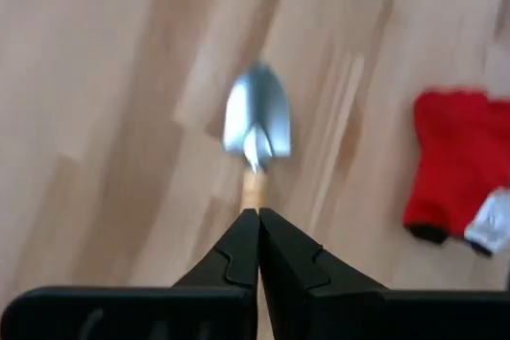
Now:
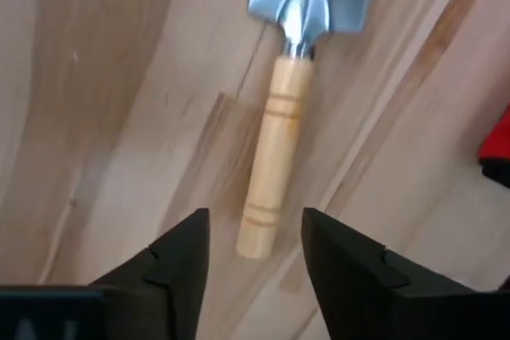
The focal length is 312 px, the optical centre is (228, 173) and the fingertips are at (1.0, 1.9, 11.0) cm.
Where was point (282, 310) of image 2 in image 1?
out of view
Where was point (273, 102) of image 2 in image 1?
[245, 198]
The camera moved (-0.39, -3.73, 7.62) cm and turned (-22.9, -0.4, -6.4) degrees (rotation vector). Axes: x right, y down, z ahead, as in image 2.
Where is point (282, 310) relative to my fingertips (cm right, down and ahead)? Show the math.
Match in image 1: out of view, so can't triangulate
Depth by eye ~ 21.6 cm
Right of the camera = (x - centre x) * depth / focal length = (282 - 228) * 21.6 / 312 = 3.7 cm
Down from the camera = (y - centre y) * depth / focal length = (310 - 173) * 21.6 / 312 = 9.5 cm
Offset = (right, down, depth) - fingertips = (3.7, 9.5, 21.6) - (1.0, 1.9, 11.0) = (2.7, 7.6, 10.6) cm
Would closing now pinch that exact spot? no
